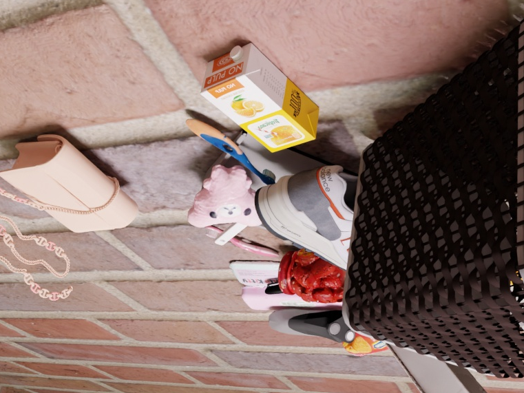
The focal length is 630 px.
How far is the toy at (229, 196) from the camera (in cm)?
77.9
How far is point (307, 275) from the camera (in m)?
0.92
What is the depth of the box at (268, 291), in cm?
110.3
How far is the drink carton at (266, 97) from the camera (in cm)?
64.2
